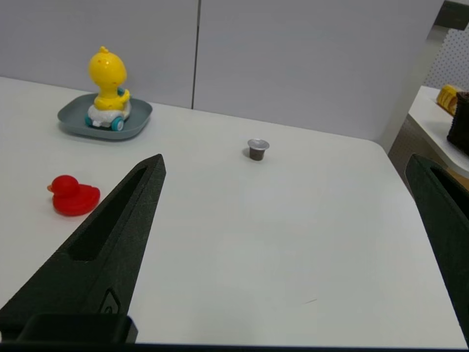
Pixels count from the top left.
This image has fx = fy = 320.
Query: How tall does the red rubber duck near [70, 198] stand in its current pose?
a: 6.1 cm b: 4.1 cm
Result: b
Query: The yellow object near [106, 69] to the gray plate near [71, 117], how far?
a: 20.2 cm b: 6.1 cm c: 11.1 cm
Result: c
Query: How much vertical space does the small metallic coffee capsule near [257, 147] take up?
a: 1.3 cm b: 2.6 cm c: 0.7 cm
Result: b
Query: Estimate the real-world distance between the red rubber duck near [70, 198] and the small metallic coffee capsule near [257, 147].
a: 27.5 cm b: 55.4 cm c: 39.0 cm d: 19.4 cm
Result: a
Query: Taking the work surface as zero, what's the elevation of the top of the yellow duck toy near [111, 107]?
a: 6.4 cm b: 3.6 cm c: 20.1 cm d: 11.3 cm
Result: d
